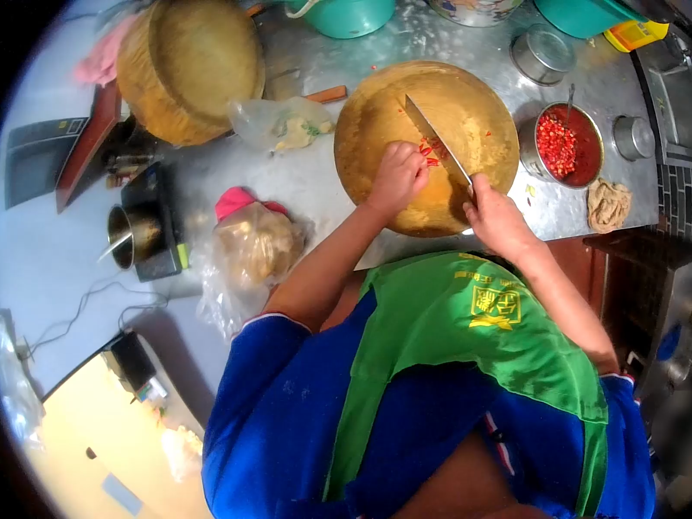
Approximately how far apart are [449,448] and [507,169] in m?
0.49

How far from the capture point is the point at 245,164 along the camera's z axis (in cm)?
62.7

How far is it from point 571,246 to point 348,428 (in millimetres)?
1685

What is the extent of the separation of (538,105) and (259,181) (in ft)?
2.31

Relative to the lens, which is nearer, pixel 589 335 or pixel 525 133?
pixel 589 335

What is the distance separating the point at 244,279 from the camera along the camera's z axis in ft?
1.74

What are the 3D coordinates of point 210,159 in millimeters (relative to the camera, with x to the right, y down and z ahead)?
(-389, -276, 644)

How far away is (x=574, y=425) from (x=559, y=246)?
1523mm

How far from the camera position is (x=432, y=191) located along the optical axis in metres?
0.48

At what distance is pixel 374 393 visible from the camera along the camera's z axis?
0.601ft

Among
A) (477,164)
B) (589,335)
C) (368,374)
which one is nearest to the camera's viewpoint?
(368,374)

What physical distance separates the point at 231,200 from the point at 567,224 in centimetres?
82.7

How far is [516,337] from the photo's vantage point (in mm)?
203

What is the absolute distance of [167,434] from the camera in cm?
83.1

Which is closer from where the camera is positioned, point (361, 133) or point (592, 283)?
point (361, 133)

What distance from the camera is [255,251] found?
0.57 metres

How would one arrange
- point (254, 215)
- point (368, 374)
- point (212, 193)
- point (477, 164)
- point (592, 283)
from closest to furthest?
point (368, 374), point (477, 164), point (254, 215), point (212, 193), point (592, 283)

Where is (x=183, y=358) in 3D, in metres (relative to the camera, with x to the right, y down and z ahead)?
(-0.628, 0.356, 0.820)

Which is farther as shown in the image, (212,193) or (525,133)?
(212,193)

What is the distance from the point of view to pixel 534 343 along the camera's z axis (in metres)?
0.19

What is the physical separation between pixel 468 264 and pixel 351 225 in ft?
0.69

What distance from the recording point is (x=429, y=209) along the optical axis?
49.0 centimetres

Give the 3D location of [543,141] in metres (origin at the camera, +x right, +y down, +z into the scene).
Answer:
(0.417, -0.266, 0.421)
